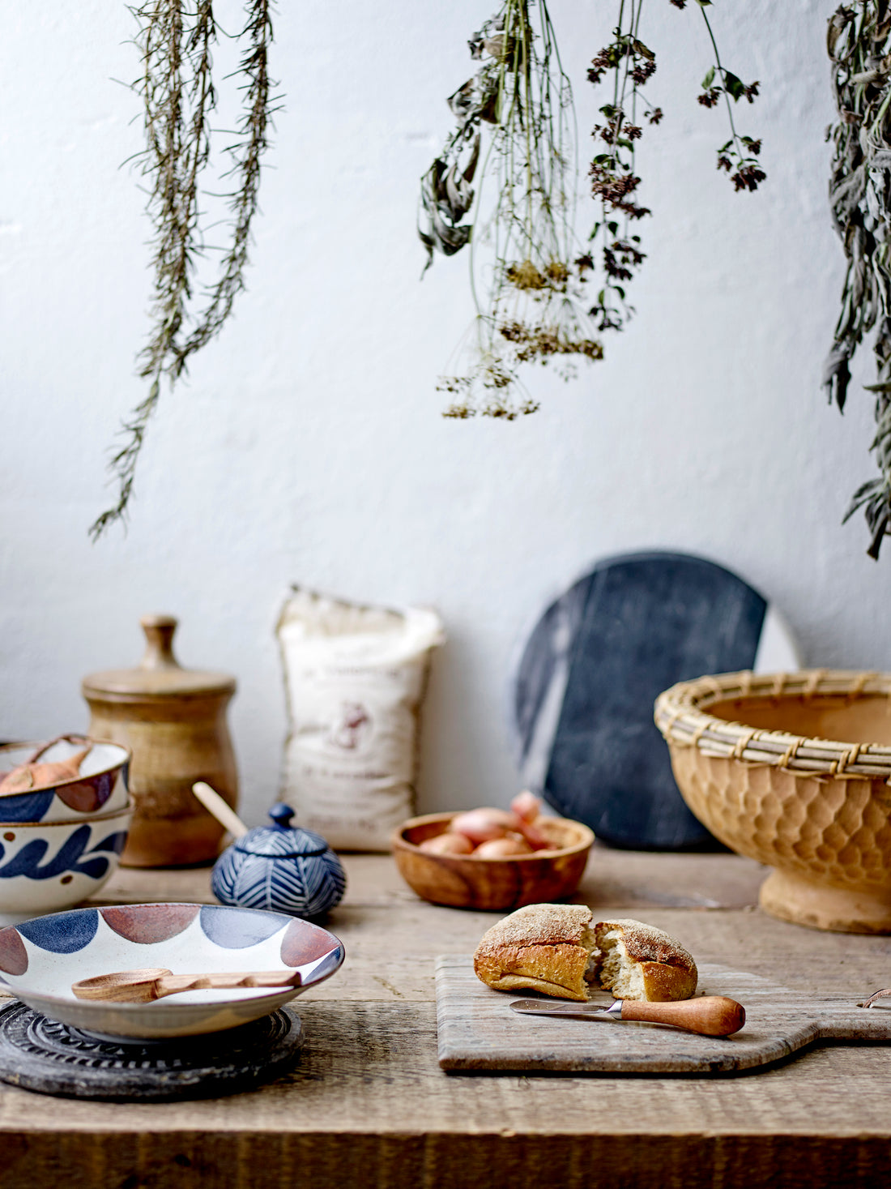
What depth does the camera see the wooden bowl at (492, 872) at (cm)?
142.1 cm
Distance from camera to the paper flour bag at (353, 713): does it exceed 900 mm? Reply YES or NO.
YES
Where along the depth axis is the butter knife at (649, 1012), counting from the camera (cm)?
117.7 cm
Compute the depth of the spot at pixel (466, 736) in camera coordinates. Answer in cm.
172.6 cm
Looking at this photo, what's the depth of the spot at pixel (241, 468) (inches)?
66.1 in
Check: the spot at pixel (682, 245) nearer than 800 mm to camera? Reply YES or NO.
NO
